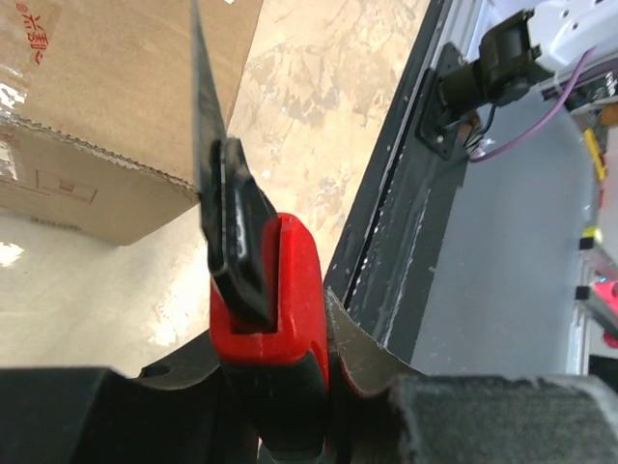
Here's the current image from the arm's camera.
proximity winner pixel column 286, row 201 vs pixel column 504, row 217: pixel column 286, row 201
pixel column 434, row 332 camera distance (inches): 19
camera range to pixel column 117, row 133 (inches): 5
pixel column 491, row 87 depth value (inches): 19
